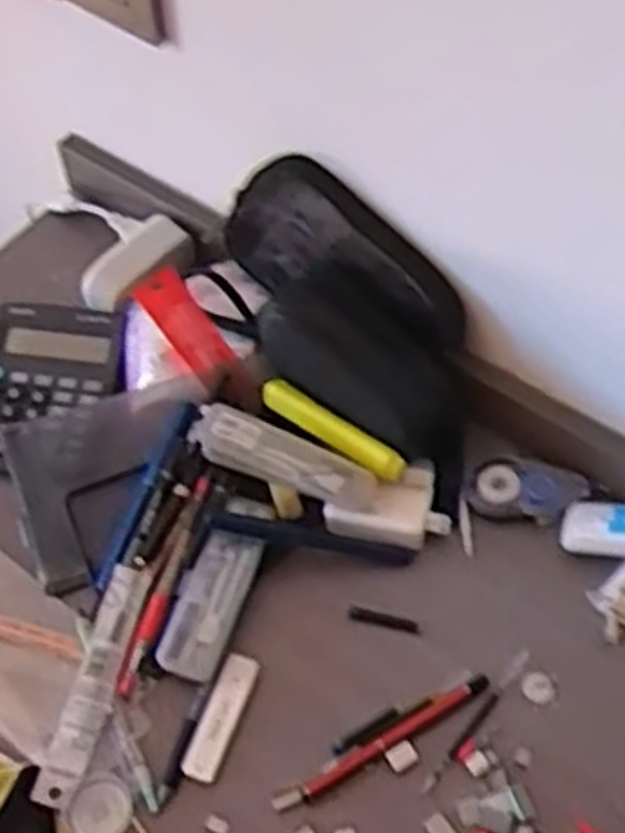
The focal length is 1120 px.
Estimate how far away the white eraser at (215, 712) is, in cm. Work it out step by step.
Edge pixels: (246, 656), (193, 781)
Actual span ≈ 8.4 cm
Apparent span = √((246 - 193)² + (781 - 656)²) = 136 px
Depth = focal length · actual span / apparent span = 1120 · 8.4 / 136 = 69.2 cm
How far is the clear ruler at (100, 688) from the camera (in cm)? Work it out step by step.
Edge pixels: (137, 570), (52, 807)
Actual span ≈ 15.6 cm
Apparent span = √((137 - 52)² + (807 - 570)²) = 252 px
Depth = focal length · actual span / apparent span = 1120 · 15.6 / 252 = 69.3 cm
